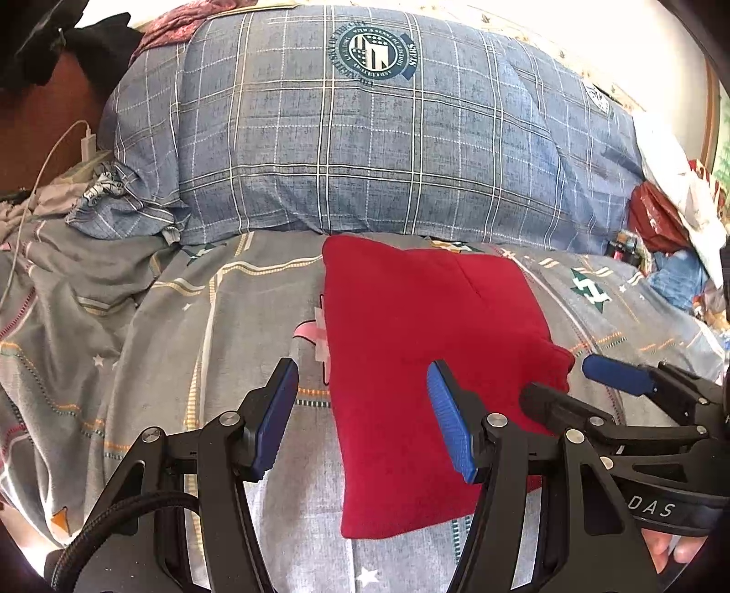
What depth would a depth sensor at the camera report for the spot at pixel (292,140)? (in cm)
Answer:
38.7
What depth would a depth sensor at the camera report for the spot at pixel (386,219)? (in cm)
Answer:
46.2
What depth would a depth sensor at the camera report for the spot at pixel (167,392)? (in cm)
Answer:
20.0
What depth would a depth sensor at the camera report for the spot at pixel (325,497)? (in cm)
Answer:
15.4
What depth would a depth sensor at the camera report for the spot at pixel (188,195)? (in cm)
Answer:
39.3
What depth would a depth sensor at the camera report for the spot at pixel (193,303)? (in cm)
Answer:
28.7
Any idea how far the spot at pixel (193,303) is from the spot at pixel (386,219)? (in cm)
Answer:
32.5
